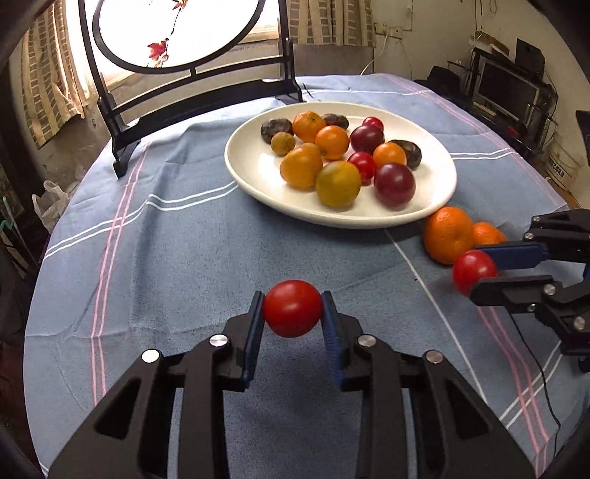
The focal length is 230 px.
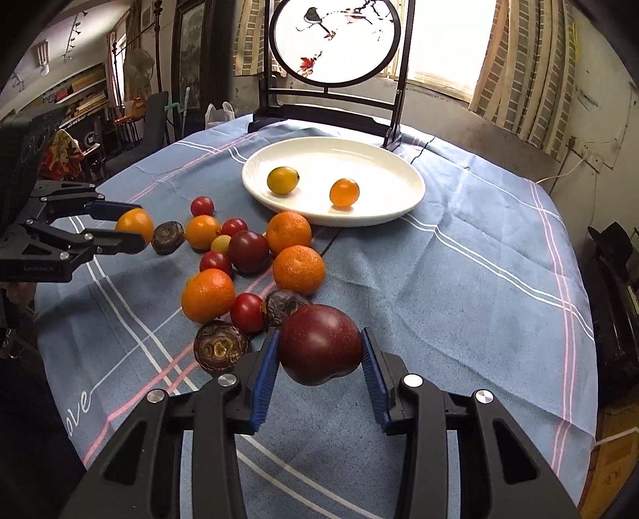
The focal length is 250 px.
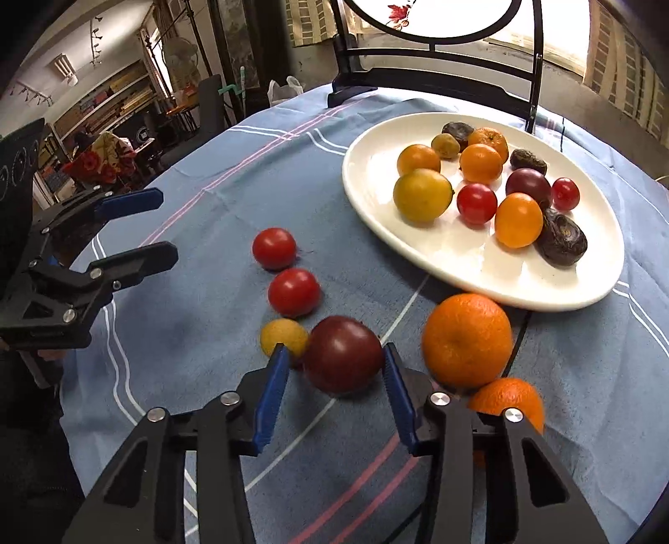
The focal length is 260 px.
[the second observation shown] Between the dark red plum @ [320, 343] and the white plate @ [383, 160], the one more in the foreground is the dark red plum.
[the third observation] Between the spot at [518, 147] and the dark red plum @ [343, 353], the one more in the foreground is the dark red plum @ [343, 353].
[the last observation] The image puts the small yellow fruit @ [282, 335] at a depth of 12.5 centimeters.
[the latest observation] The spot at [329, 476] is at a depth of 10.0 centimeters.
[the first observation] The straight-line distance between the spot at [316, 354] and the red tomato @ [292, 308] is 4.7 centimeters.
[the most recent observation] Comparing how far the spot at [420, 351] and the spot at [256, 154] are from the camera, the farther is the spot at [256, 154].
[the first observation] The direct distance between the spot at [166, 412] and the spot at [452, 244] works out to 19.0 centimeters.
